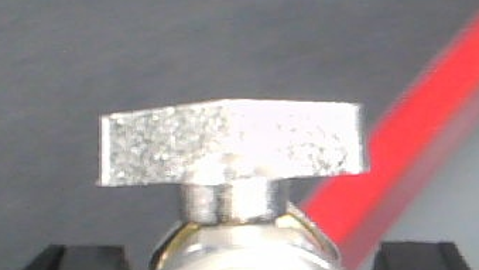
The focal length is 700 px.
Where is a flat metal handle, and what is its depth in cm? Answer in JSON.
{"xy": [229, 143], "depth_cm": 10.7}
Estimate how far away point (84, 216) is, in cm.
37.7
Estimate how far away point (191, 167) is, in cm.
10.7
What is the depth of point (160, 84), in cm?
44.9
